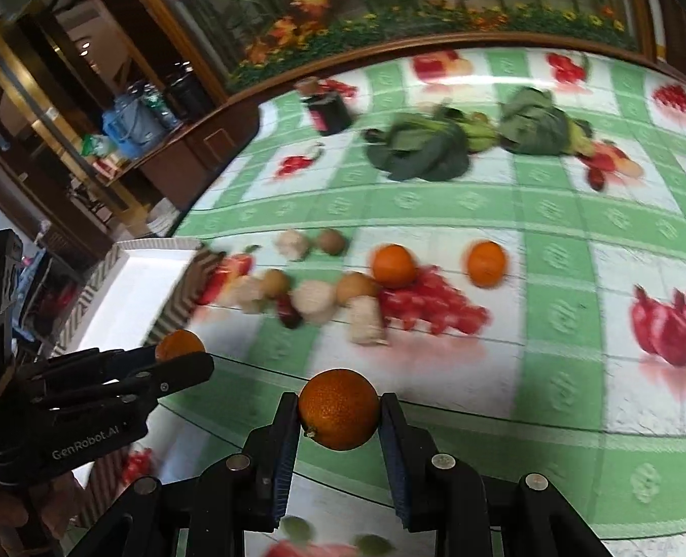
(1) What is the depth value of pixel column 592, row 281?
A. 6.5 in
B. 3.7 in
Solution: A
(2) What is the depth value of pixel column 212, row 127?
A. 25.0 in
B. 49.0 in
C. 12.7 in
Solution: B
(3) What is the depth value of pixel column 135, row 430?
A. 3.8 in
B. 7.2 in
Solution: A
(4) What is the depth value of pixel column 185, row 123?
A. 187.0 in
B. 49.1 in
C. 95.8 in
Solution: B
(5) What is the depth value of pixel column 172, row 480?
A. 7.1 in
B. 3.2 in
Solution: A
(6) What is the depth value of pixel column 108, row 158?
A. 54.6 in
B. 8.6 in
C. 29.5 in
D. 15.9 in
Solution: A
